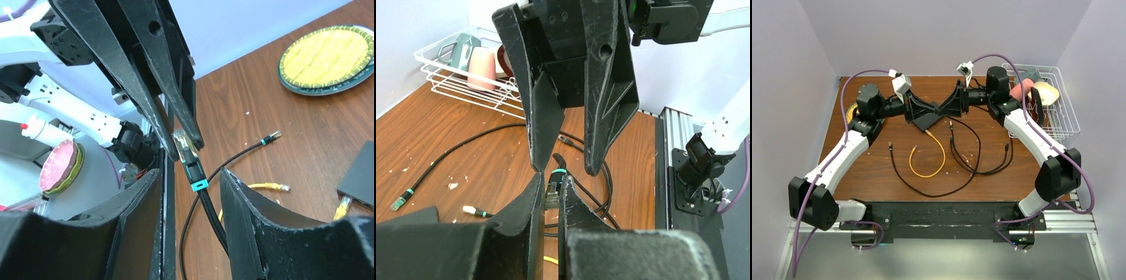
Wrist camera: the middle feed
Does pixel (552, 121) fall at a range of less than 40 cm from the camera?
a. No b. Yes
b
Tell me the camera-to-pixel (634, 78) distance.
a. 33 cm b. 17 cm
b
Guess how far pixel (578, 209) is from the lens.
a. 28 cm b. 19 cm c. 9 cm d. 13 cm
c
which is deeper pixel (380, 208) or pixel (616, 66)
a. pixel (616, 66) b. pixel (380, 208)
b
